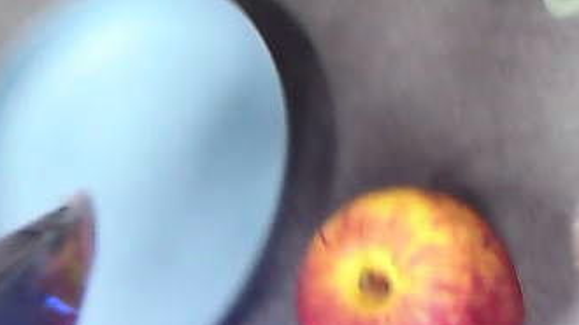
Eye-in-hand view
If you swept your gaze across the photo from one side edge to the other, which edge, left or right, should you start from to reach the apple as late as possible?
left
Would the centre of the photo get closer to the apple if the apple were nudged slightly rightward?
no
